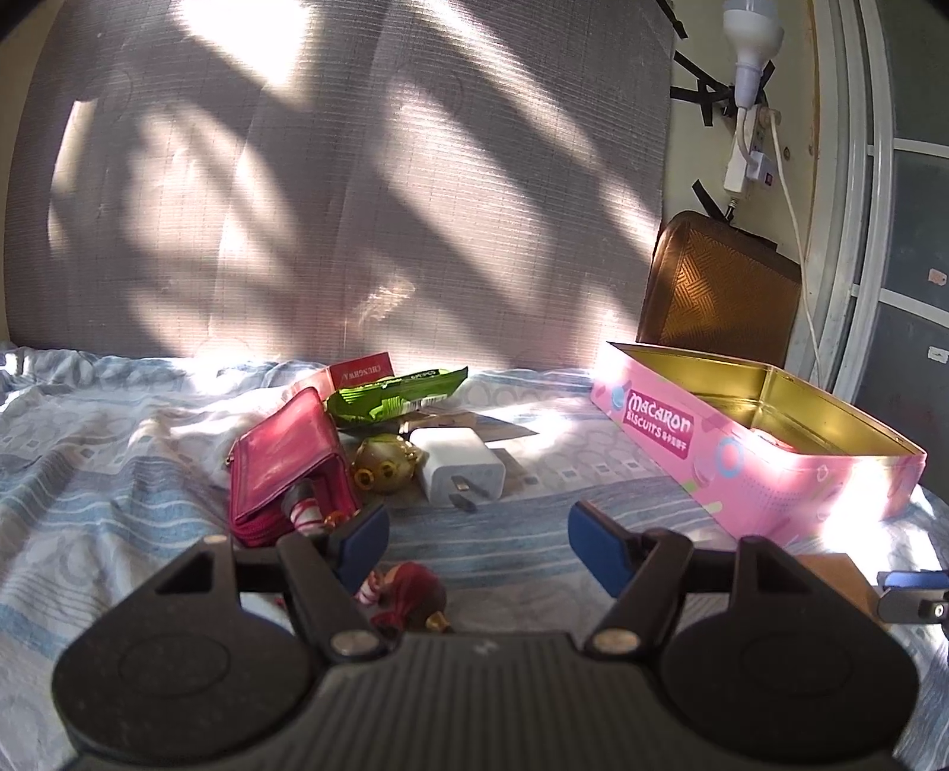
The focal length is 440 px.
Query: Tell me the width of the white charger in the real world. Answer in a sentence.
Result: It's about 0.052 m across.
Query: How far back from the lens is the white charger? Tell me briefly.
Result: Estimated at 0.261 m.
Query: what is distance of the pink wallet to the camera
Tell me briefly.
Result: 0.222 m.
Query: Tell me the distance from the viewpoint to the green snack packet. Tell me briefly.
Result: About 0.273 m from the camera.
